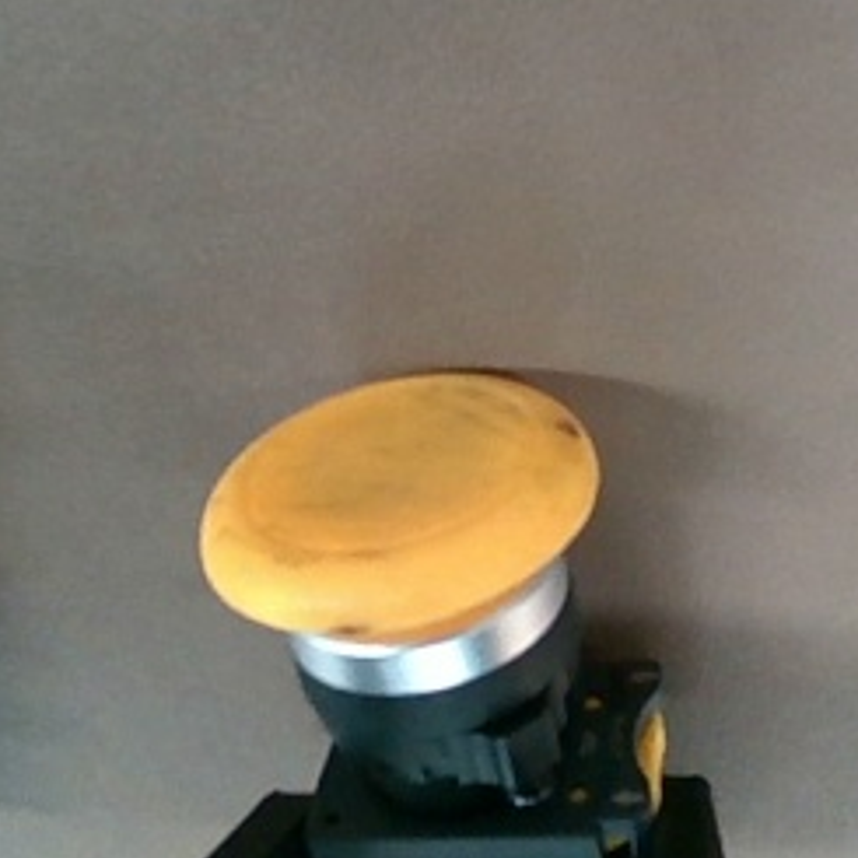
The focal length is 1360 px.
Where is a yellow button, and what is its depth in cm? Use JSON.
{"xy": [400, 502], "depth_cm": 12.7}
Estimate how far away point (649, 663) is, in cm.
15.7
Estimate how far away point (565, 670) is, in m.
0.140
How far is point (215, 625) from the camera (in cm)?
16.5
